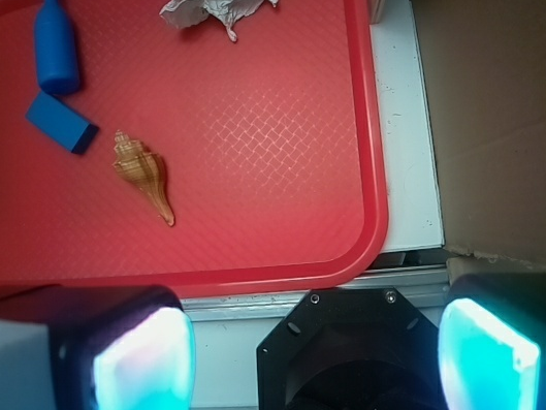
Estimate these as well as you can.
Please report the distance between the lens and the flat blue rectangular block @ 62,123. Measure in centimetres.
Approximately 29 cm.
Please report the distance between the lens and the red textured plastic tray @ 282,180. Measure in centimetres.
Approximately 29 cm.
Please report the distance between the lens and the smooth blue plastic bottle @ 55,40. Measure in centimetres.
Approximately 29 cm.
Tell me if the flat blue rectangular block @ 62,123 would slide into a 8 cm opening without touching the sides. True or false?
True
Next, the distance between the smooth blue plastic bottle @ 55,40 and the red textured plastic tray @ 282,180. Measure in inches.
~9 in
